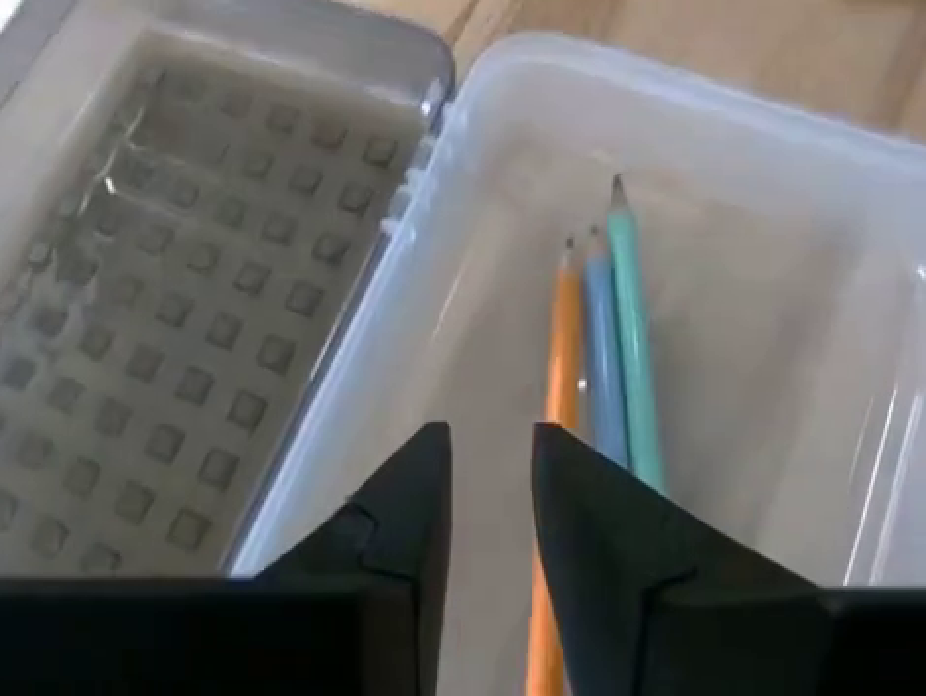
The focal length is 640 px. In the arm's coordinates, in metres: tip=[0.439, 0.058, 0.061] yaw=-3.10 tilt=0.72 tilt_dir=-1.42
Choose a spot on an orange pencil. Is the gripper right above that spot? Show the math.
Orange pencil: at (562, 407)
Where the gripper would land: (504, 500)
Error right in the picture ≈ 0.015 m
Error up in the picture ≈ 0.021 m
Picture right, in the arm's axes = (cos(yaw), sin(yaw)) = (cos(-3.10), sin(-3.10)) = (-0.999, -0.042)
Picture up, in the arm's axes = (-sin(yaw), cos(yaw)) = (0.042, -0.999)
Move = error right × picture right + error up × picture up = 0.015 × (-0.999, -0.042) + 0.021 × (0.042, -0.999) = (-0.014, -0.022) m
Goal = tip + move = (0.439, 0.058) + (-0.014, -0.022) = (0.425, 0.036) m
Length of the move = √((-0.014)² + (-0.022)²) = 0.026 m
Lined up (within 0.02 m)? 0.026 ≥ 0.02, so no
